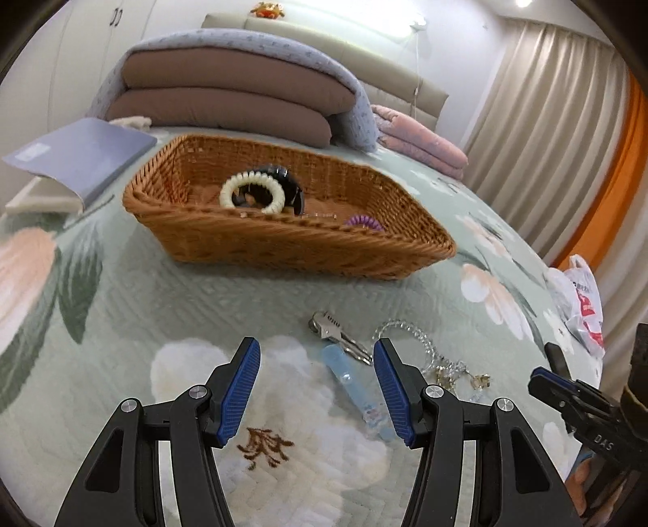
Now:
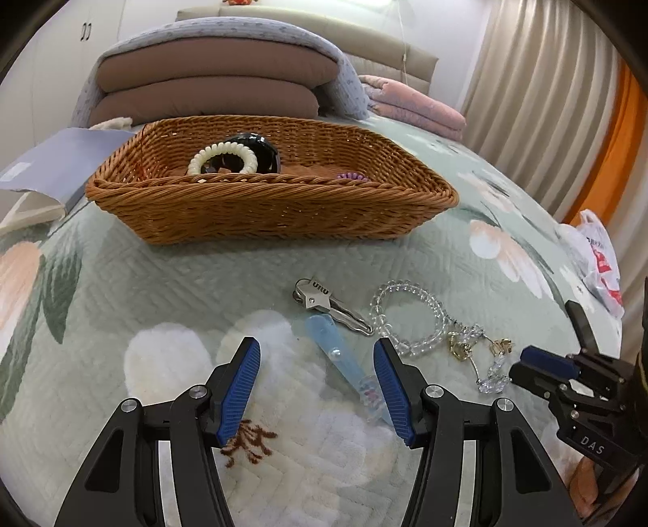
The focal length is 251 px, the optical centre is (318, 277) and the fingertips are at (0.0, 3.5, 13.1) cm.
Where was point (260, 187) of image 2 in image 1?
[295, 230]
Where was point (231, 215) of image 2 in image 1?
[259, 246]
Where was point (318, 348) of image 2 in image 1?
[329, 373]
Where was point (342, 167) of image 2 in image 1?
[352, 205]
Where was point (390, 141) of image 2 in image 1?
[399, 185]
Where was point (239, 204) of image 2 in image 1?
[271, 239]
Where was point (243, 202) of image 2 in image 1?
[275, 239]
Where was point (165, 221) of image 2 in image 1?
[197, 244]
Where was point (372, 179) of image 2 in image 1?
[381, 223]
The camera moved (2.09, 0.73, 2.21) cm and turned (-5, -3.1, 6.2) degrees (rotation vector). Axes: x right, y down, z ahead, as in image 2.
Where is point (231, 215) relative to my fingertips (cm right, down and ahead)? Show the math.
In image 1: (259, 246)
Lens distortion: too large to triangulate
Estimated depth ~ 15.2 cm
Right of the camera ~ -5.7 cm
Down from the camera ~ -4.0 cm
Offset = (right, down, depth) - fingertips = (-5.7, -4.0, 15.2) - (0.0, 3.5, 13.1) = (-5.7, -7.5, 2.1) cm
If I closed now, would that point be between the fingertips? no
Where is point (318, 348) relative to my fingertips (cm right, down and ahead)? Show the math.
In image 1: (329, 373)
Lens distortion: small
Corrected for the turn = (329, 373) rotated by (5, 3.1, -6.2) degrees = (351, 347)
Disparity in x = 351 - 318 = 33 px
Pixels from centre = 351 - 318 = 33 px
Depth = (focal length * move right - pixels from centre * move ahead) / disparity = (251 * 2.09 - 33 * 2.21) / 33 = (524.59 - 72.93) / 33 = 451.66 / 33 = 13.7 cm
Right of the camera = (x - centre x) * depth / focal length = (318 - 318) * 13.7 / 251 = 0.0 cm
Down from the camera = (y - centre y) * depth / focal length = (348 - 277) * 13.7 / 251 = 3.9 cm
Offset = (right, down, depth) - fingertips = (0.0, 3.9, 13.7) - (0.0, 3.5, 13.1) = (0.0, 0.4, 0.6) cm
If I closed now, would that point be between the fingertips? yes
